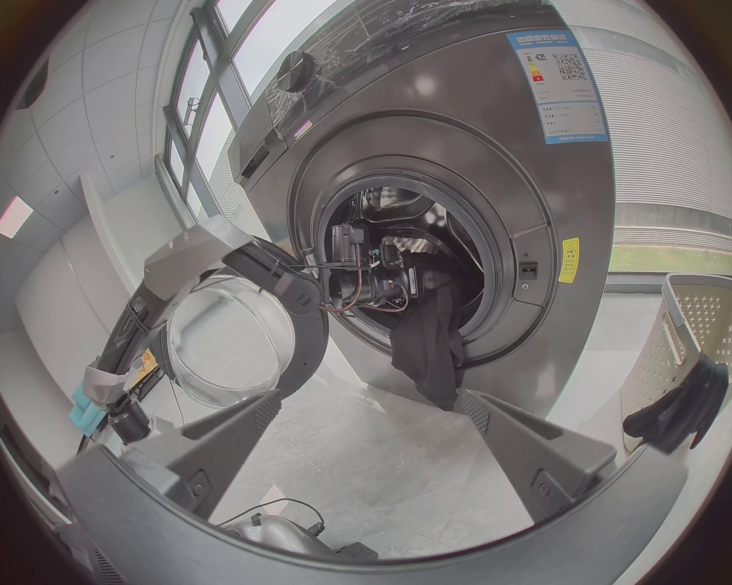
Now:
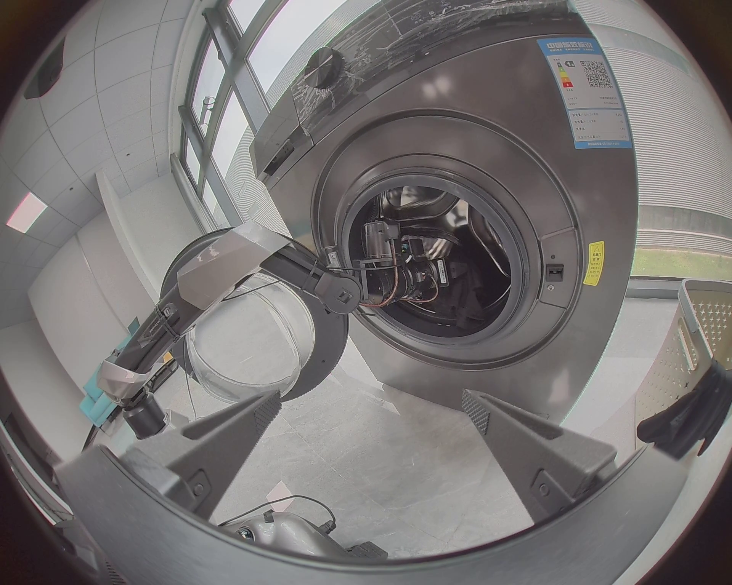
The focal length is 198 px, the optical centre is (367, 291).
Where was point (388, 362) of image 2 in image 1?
[373, 362]
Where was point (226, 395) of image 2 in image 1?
[208, 400]
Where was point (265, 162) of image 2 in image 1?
[242, 165]
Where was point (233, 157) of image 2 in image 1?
[217, 159]
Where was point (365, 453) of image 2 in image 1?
[352, 454]
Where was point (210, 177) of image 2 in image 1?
[194, 179]
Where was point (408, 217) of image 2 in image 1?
[388, 217]
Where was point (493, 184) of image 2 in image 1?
[463, 183]
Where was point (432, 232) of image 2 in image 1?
[413, 233]
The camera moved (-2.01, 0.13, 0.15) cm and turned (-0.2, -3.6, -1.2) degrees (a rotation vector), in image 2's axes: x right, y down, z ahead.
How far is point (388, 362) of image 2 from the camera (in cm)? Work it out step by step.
Match in image 1: (373, 362)
Lens distortion: small
Corrected for the turn = (373, 362) rotated by (0.2, 3.6, 1.2) degrees = (384, 362)
Disparity in x = 384 - 388 = -4 px, too small to triangulate
Depth ≈ 55.0 cm
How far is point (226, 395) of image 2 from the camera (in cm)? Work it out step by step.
Match in image 1: (208, 400)
Lens distortion: too large to triangulate
Depth ≈ 34.2 cm
